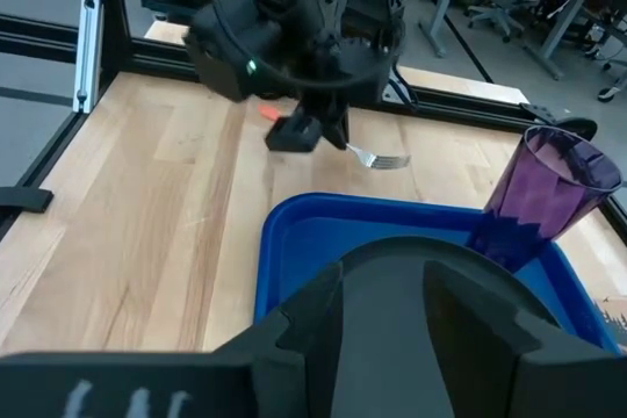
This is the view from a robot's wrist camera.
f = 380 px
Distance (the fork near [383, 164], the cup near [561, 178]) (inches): 9.5
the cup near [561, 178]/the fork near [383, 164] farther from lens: fork
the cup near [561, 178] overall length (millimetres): 146
